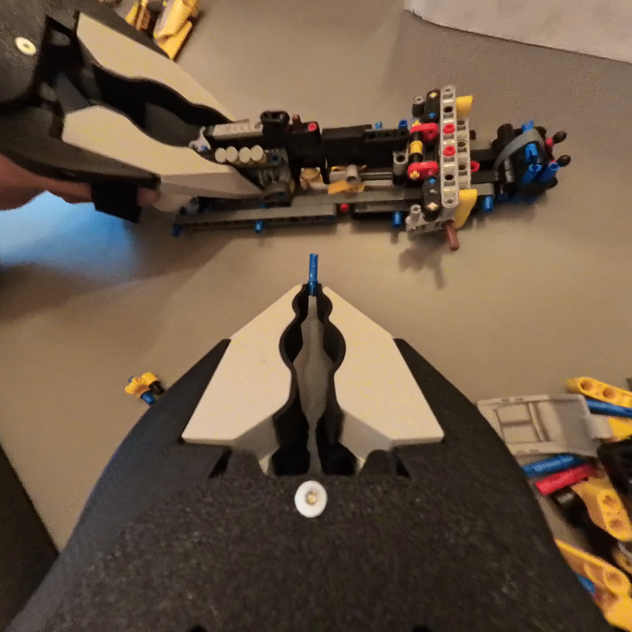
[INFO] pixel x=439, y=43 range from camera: 19.5 centimeters
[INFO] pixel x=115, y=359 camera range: 18.5 centimeters
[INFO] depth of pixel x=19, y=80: 11.4 centimeters
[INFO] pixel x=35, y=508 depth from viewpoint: 16.8 centimeters
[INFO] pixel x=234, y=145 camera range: 16.1 centimeters
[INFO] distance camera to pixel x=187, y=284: 18.8 centimeters
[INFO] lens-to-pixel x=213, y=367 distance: 8.4 centimeters
